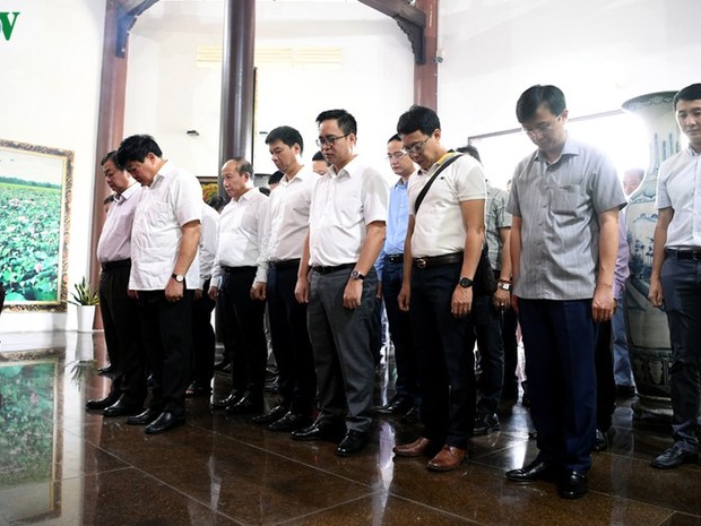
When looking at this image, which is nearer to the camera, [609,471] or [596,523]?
[596,523]

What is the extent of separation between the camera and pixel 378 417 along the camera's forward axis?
9.76 ft

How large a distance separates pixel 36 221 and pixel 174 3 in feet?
12.3

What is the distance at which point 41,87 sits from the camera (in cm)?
746

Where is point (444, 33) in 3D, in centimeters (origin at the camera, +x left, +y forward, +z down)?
(-138, 826, -334)

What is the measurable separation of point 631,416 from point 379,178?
1.87 metres

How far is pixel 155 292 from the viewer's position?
268 cm

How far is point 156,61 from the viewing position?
27.5ft

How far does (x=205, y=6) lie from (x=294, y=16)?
1332 millimetres

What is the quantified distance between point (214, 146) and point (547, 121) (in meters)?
6.95

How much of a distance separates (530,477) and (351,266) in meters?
1.06

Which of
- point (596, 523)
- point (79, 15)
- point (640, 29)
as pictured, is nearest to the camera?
point (596, 523)

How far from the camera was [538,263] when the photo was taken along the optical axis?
193 centimetres

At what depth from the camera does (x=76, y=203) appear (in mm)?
7843

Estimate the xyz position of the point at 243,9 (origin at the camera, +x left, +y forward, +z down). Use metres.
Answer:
(1.10, 5.89, -2.62)

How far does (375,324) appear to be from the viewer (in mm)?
2741

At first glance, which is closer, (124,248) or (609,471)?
(609,471)

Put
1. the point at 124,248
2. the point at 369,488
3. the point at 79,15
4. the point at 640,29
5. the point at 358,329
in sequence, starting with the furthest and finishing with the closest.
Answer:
the point at 79,15 > the point at 640,29 > the point at 124,248 > the point at 358,329 > the point at 369,488

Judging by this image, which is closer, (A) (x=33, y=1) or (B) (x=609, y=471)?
(B) (x=609, y=471)

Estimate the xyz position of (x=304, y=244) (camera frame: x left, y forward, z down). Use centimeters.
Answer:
(21, 267, -9)

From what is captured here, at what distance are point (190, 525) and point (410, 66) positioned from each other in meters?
7.80

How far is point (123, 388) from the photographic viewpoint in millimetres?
3001

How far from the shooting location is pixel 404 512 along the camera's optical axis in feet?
5.48
